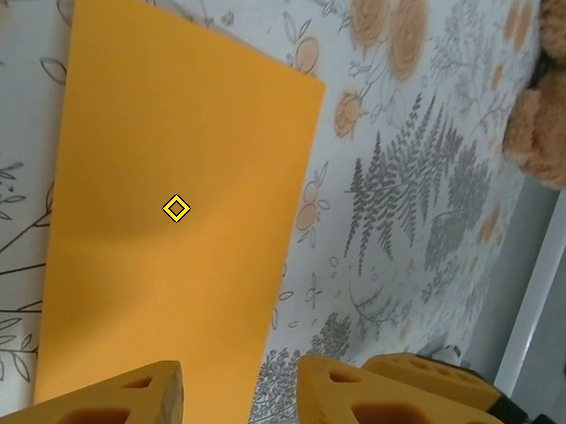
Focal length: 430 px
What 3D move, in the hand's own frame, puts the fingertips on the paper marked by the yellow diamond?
left by 1.7 centimetres, up by 2.4 centimetres, forward by 3.8 centimetres
